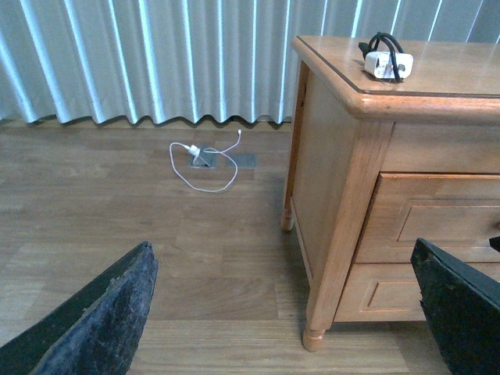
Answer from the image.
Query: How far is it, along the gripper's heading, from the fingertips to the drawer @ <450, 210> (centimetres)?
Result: approximately 25.5 centimetres
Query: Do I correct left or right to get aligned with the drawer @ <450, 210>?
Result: right
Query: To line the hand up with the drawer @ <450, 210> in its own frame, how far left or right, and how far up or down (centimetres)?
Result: right by 24.9 centimetres; down by 15.0 centimetres
